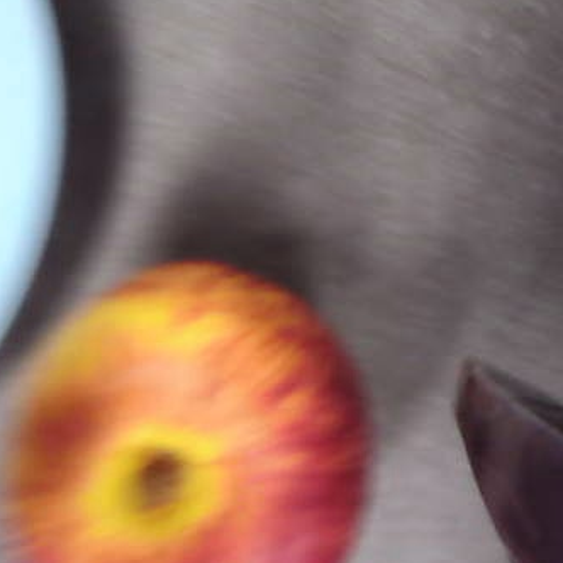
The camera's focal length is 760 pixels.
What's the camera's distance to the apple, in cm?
12.9 centimeters

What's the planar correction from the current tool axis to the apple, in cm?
0.1 centimeters left and 0.9 centimeters down

